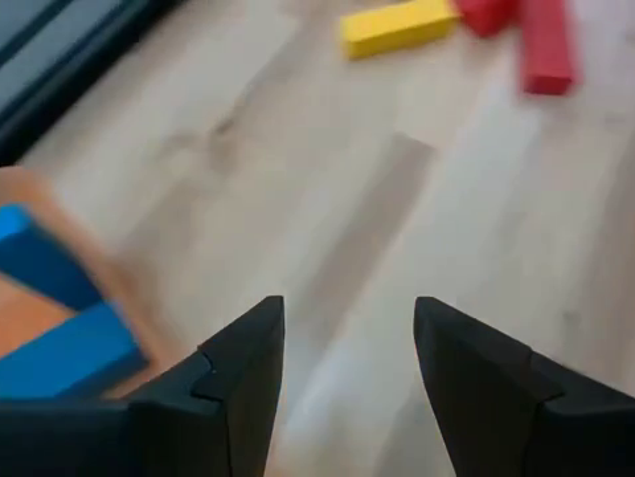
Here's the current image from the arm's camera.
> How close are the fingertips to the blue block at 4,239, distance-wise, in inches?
Close to 5.4 in.
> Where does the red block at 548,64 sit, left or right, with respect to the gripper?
My answer: right.
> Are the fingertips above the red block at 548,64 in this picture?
No.
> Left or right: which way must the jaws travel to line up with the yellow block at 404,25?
Right!
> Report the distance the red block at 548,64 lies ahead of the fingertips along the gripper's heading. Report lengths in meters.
The red block at 548,64 is 0.187 m ahead.
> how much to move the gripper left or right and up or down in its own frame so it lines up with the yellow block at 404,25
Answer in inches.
The gripper should go 1.9 in to the right and 3.7 in up.
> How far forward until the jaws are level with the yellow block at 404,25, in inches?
Approximately 8.5 in.
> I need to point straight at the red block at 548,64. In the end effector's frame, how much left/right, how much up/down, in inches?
The alignment correction needed for the red block at 548,64 in the end effector's frame is 5.3 in to the right and 2.7 in up.
